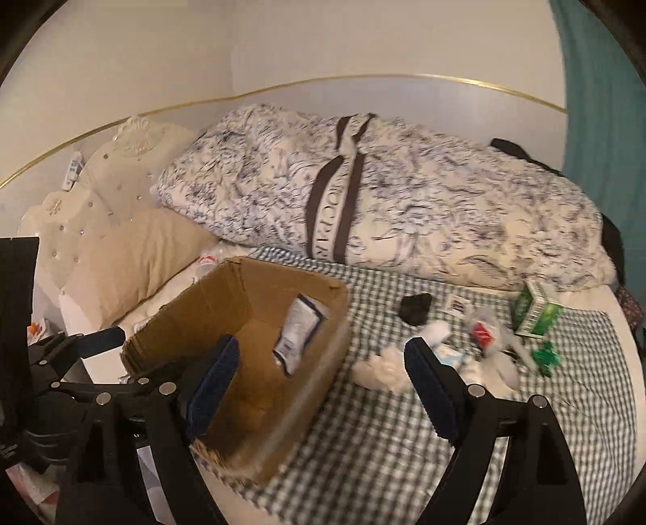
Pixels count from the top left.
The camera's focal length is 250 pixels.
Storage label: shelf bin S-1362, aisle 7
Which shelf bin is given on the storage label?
The shelf bin on the label is S-1362.
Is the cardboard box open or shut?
open at the top
How much distance separates the camera from the white wad at 384,368, in mm? Answer in JSON.
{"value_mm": 342}
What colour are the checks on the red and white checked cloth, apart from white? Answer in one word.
Black
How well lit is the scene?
It is lit well enough to make out the objects on the bed clearly.
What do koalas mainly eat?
eucalyptus leaves
